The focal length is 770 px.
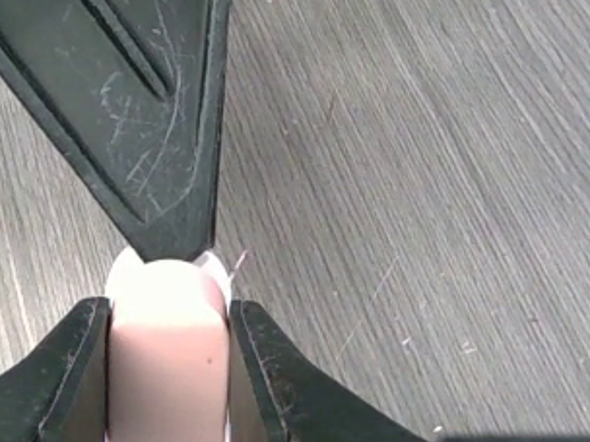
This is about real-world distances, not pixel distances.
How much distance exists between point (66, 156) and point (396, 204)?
7.99 inches

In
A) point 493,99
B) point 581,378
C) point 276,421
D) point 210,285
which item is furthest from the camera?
point 493,99

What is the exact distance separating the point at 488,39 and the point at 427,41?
0.026 m

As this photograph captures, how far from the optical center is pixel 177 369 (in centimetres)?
12.8

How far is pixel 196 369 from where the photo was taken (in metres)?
0.128

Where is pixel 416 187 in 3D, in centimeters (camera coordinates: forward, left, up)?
(33.3, -5.0, 1.4)

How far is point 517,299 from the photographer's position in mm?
314

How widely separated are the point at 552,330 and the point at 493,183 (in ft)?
0.212

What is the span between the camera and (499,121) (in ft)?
1.130

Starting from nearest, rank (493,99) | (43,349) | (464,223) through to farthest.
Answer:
(43,349) → (464,223) → (493,99)

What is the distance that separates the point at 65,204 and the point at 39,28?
0.192 meters

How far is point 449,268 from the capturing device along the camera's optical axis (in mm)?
319

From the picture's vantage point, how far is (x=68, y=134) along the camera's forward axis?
146mm

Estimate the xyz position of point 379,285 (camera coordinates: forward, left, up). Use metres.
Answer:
(0.316, -0.033, -0.026)

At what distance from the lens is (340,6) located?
14.51 inches

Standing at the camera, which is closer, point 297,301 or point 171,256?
point 171,256

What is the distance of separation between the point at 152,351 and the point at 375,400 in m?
0.186

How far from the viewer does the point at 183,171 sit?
15.2 centimetres

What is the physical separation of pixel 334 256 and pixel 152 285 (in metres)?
0.193

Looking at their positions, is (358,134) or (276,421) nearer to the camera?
(276,421)

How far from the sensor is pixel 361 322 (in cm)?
31.0

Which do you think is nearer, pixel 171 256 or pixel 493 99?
pixel 171 256

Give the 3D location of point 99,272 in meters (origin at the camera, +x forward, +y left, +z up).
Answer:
(0.318, 0.083, -0.022)
